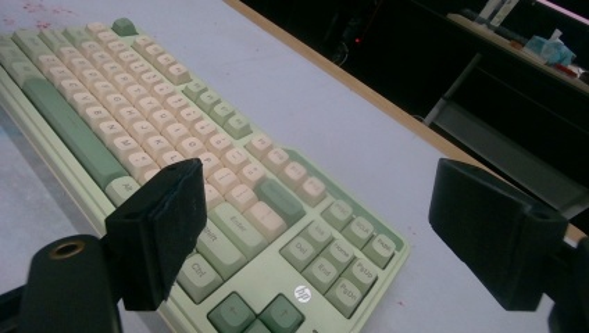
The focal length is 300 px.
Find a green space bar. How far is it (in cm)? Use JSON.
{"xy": [95, 157], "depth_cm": 19.4}
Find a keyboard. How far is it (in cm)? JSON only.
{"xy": [293, 264], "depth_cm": 18.9}
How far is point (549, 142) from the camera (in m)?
1.348
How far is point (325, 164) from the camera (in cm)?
31.7
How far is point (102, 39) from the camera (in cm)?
28.3
